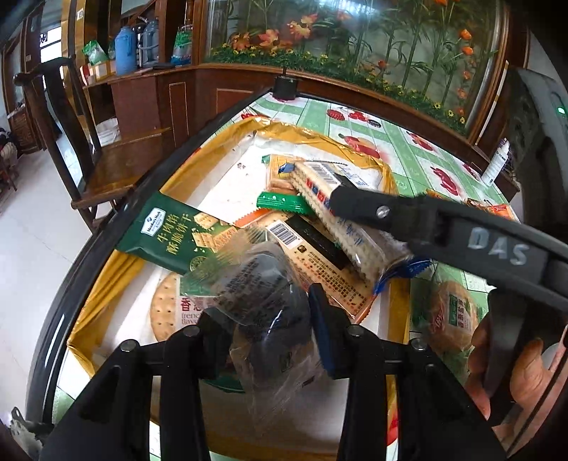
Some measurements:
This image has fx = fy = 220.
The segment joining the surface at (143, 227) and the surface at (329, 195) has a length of 11.6 cm.
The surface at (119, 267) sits 11.2 cm from the camera.
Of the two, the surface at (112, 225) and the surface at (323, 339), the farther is the surface at (112, 225).
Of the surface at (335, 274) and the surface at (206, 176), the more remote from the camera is the surface at (206, 176).
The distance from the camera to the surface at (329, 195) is 13.2 cm.
